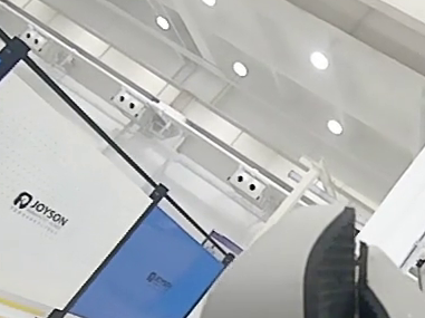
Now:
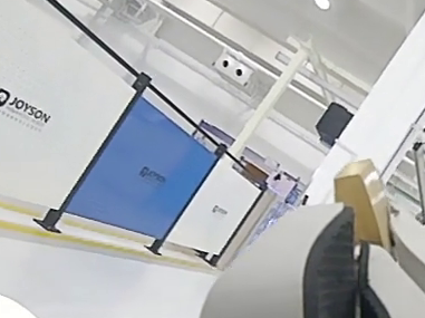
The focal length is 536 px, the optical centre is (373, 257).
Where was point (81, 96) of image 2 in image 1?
[100, 202]
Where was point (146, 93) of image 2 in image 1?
[162, 202]
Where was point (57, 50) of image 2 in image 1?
[83, 160]
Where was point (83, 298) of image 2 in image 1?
out of view
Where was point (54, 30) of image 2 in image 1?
[82, 142]
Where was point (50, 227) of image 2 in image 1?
out of view
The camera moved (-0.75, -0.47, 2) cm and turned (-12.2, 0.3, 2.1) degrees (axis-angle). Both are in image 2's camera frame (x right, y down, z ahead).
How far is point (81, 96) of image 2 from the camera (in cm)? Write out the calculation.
Match in image 1: (100, 202)
Lens distortion: too large to triangulate
Depth by eye: about 295.8 cm
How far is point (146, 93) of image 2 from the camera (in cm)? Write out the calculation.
Match in image 1: (162, 202)
Lens distortion: small
With the camera's turn undone = (162, 202) rotated by (12.2, -0.3, -2.1) degrees = (145, 90)
Disparity in y = 90 - 93 = -3 px, too small to triangulate
Depth by eye: about 341.1 cm
